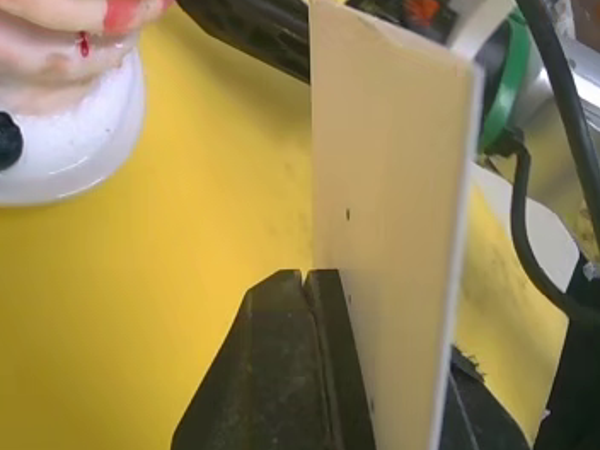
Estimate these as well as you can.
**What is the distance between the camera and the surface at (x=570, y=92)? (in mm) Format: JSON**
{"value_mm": 197}

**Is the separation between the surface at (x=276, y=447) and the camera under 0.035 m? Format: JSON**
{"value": false}

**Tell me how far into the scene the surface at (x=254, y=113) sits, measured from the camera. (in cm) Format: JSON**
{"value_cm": 26.9}

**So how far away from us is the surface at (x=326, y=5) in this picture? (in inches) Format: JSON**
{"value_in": 4.5}

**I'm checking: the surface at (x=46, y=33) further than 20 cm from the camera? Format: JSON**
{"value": false}

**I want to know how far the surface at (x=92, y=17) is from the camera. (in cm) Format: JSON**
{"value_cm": 13.7}

